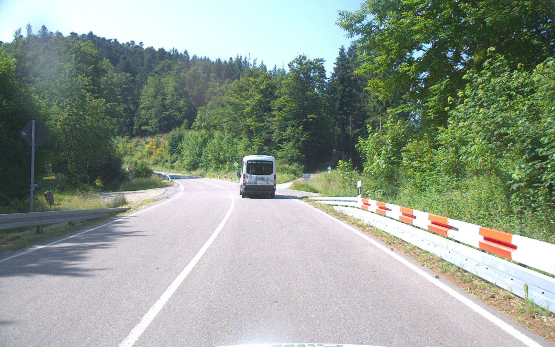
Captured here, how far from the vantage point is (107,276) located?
23.5ft

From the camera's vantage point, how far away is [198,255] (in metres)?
8.67

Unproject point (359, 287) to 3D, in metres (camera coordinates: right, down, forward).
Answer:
(1.03, 1.48, 6.21)

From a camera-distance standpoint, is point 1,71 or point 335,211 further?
point 1,71

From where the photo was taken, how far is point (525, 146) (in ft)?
33.1

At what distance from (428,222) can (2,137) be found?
21223mm

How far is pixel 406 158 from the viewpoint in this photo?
17.8m

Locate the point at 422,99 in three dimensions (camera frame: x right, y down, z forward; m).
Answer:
(6.25, -3.01, 20.81)

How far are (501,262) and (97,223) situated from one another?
11746 millimetres

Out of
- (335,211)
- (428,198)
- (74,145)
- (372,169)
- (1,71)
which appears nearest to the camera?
(428,198)

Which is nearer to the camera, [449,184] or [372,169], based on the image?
[449,184]

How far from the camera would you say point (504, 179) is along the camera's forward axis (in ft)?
33.9

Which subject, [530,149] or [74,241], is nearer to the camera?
[530,149]

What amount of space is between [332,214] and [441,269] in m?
9.81

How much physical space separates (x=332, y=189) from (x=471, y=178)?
53.0 ft

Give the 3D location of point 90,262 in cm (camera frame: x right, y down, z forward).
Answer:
(-337, 154, 820)

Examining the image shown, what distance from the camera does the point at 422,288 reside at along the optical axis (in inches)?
249

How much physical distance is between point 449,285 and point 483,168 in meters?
6.31

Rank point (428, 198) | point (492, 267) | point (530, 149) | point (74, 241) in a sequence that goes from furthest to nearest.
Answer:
point (428, 198) > point (74, 241) > point (530, 149) > point (492, 267)

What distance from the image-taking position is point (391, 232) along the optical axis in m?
11.5

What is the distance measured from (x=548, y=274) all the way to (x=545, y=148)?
425cm

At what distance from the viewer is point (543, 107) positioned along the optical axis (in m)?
10.9

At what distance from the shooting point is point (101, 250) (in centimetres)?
948
